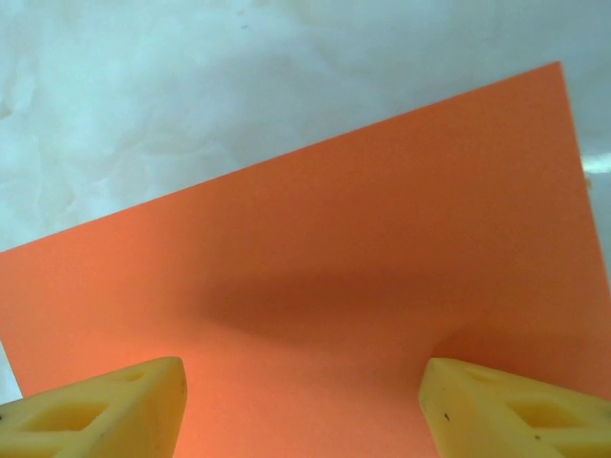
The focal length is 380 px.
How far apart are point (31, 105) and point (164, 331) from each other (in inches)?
3.13

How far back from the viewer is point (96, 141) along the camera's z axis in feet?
0.353

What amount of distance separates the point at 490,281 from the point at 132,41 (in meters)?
0.107

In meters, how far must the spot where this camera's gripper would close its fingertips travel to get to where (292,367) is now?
0.009

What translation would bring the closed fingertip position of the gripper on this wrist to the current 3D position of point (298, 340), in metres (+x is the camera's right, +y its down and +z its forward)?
(-0.003, -0.007, 0.006)

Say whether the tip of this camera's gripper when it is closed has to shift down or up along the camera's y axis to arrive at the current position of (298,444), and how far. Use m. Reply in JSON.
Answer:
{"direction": "down", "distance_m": 0.025}

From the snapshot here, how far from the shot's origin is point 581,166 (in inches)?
2.90

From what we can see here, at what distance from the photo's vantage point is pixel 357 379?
0.316 ft

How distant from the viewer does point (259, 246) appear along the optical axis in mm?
98

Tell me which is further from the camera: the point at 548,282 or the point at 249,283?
the point at 249,283

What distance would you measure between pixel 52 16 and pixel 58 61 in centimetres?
1.2

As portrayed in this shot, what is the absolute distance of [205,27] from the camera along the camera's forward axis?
0.091 metres

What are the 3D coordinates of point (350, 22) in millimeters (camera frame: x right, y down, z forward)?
(10, -46, 82)

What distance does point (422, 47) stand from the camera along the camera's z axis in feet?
0.257

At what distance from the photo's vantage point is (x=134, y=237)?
0.360ft

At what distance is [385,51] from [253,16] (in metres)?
0.032

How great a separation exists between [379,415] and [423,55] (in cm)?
8.6

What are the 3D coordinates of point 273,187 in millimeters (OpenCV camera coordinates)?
(-8, -11, 94)

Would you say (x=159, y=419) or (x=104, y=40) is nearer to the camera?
(x=159, y=419)

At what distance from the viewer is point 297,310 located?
0.098m

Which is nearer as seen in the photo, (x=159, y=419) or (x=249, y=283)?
(x=159, y=419)

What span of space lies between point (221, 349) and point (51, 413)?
0.046 meters

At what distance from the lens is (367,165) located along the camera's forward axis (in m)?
0.086

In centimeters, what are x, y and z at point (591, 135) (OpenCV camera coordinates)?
(5.6, -1.9, 7.3)

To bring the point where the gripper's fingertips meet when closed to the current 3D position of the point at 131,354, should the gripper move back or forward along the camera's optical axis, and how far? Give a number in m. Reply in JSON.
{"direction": "forward", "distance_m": 0.025}
